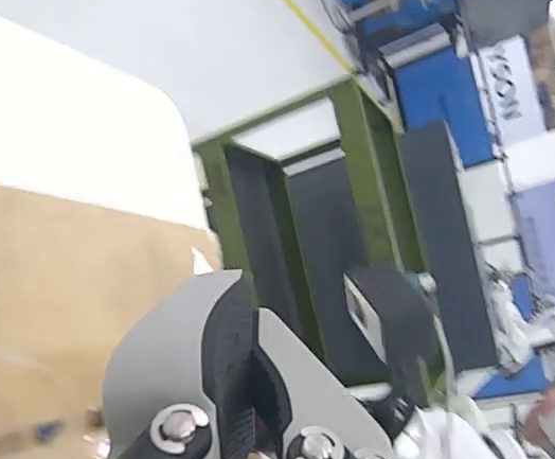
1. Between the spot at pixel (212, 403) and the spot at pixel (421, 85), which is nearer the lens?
the spot at pixel (212, 403)
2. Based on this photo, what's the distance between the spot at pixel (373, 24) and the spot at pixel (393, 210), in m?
4.04 m
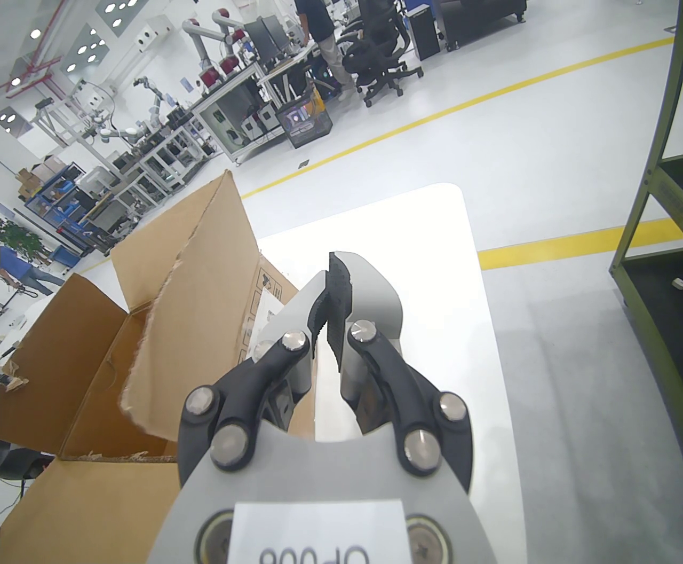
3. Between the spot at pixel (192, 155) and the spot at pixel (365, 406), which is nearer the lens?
the spot at pixel (365, 406)
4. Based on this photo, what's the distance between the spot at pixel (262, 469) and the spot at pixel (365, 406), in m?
0.04 m
